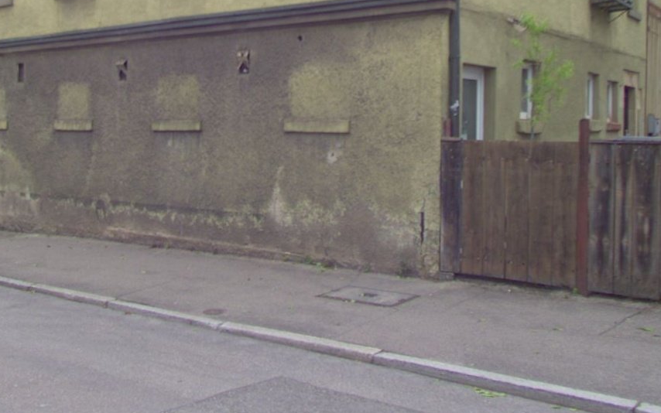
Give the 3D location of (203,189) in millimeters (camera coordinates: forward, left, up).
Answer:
(10002, 1666, 209)

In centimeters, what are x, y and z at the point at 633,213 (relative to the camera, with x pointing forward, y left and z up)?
(736, -262, -3)

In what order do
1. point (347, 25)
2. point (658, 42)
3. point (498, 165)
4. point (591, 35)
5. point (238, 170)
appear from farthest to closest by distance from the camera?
point (658, 42) > point (591, 35) > point (238, 170) > point (347, 25) > point (498, 165)

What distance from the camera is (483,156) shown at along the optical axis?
803cm

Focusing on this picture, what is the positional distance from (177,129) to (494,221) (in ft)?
14.2

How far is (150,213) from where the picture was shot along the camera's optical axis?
10526 millimetres

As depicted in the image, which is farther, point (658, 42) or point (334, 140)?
point (658, 42)

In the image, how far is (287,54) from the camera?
30.1 ft

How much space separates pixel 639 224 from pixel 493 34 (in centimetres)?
283

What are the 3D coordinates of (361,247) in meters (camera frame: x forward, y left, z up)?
(8.85, -0.32, -0.43)

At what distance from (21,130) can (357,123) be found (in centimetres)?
627

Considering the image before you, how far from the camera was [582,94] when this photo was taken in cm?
1229

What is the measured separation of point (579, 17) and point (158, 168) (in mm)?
6621

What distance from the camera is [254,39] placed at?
30.8 ft

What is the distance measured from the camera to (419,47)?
27.1 ft

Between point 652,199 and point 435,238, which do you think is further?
point 435,238

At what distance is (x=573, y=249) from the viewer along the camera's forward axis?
25.1ft

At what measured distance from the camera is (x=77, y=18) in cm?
1110

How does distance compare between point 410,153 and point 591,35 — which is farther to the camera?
point 591,35

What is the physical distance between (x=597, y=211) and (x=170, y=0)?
5891 mm

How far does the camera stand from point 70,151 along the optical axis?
11.4 metres

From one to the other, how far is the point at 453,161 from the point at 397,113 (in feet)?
2.61

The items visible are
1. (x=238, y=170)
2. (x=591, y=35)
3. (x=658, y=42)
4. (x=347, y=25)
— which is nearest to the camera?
(x=347, y=25)
